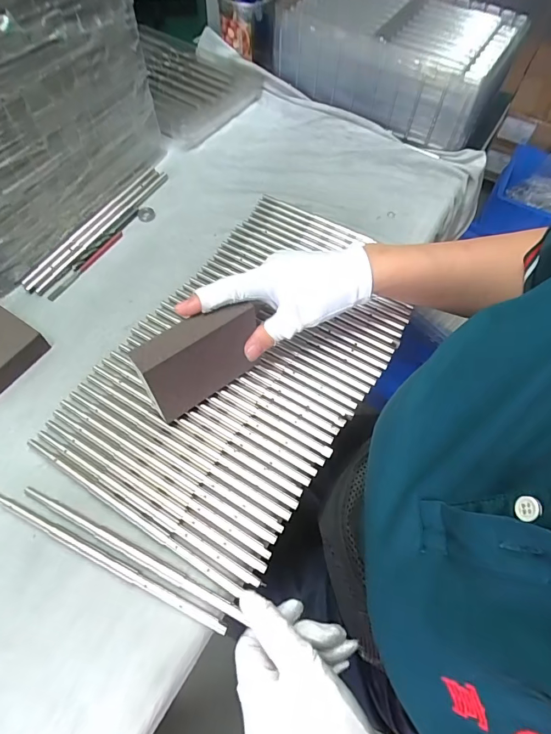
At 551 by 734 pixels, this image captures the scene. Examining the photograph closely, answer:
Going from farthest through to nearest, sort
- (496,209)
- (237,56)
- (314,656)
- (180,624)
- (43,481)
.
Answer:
(496,209)
(237,56)
(43,481)
(180,624)
(314,656)

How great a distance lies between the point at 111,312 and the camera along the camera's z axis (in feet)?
1.326

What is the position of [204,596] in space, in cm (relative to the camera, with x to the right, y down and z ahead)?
(-4.9, 15.8, 28.2)

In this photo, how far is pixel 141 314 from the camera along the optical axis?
1.314 ft

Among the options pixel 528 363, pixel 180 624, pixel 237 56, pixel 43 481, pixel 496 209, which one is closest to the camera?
pixel 528 363

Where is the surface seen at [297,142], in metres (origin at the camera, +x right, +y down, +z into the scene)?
(0.029, -0.294, 0.533)

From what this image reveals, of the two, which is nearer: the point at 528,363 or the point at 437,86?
the point at 528,363

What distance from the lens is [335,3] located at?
1.682 ft

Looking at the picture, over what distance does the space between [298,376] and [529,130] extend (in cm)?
151.0

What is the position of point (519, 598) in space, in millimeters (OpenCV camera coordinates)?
(99, 94, 166)

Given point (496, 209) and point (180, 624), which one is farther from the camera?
point (496, 209)

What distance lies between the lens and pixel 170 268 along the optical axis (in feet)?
1.422

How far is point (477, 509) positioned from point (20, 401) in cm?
35.7

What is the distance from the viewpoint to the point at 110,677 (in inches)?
10.31

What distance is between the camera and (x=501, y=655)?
163mm

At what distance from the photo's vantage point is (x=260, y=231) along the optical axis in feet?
1.485

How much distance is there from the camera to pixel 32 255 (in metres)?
0.413

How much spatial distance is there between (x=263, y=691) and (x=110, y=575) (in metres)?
0.127

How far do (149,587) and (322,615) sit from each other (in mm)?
188

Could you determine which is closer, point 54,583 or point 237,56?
point 54,583

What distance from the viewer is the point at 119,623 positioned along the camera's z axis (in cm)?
27.5

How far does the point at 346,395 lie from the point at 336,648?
18.5 centimetres

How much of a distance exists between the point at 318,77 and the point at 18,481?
575 millimetres
